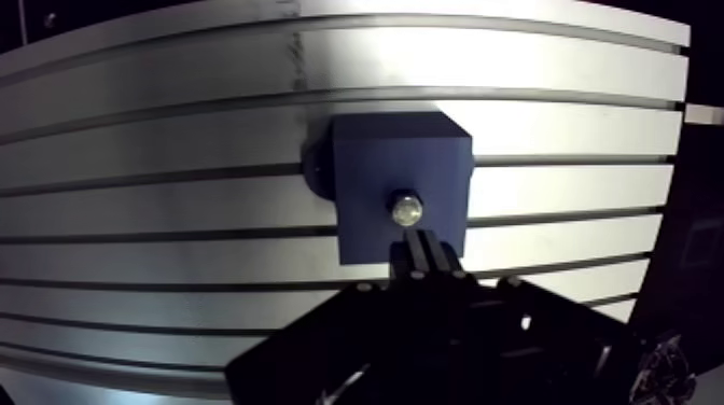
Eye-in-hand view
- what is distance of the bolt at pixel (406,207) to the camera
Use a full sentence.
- The camera sees the bolt at pixel (406,207) at a depth of 21.7 centimetres.
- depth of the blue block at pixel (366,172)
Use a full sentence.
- In this image, the depth of the blue block at pixel (366,172) is roughly 21.8 centimetres.
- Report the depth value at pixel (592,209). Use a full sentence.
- Seen from the camera, pixel (592,209) lies at a depth of 30.6 centimetres.
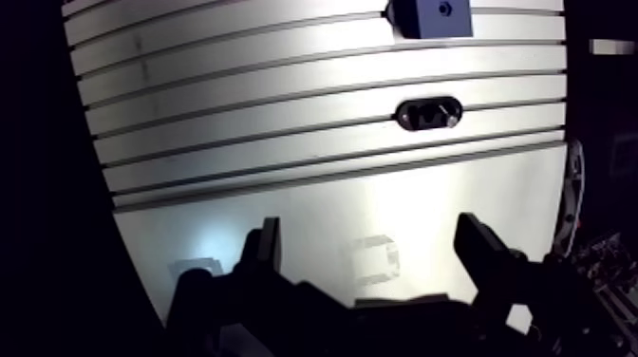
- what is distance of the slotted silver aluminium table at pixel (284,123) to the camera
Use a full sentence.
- The camera sees the slotted silver aluminium table at pixel (284,123) at a depth of 51.4 centimetres.
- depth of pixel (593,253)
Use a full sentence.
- In this image, the depth of pixel (593,253) is roughly 168.3 centimetres.
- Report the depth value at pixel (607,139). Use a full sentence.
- Seen from the camera, pixel (607,139) lies at a depth of 154.3 centimetres.
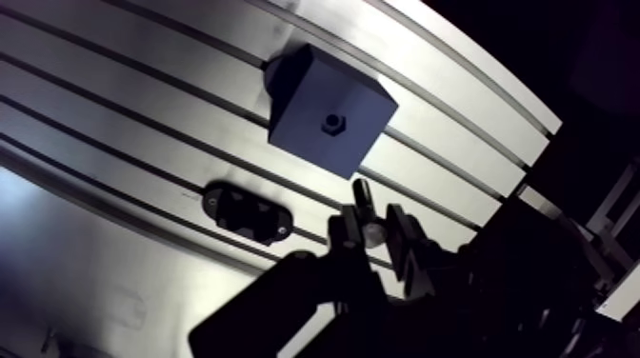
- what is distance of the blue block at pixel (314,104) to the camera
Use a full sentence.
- The camera sees the blue block at pixel (314,104) at a depth of 26.4 centimetres.
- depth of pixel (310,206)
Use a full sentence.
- In this image, the depth of pixel (310,206) is roughly 39.6 centimetres.
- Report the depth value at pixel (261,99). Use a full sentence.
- Seen from the camera, pixel (261,99) lies at a depth of 33.1 centimetres.
